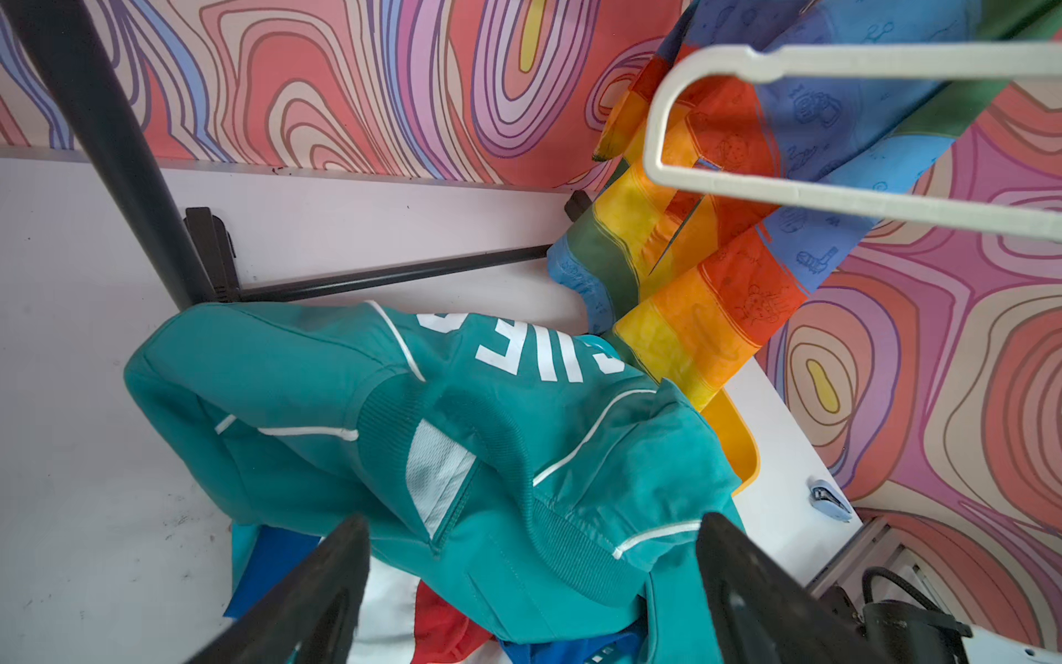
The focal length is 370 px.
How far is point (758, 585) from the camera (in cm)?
7.0
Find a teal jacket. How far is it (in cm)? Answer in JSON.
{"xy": [532, 473], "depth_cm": 23.2}
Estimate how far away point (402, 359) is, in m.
0.20
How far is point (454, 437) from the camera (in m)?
0.25
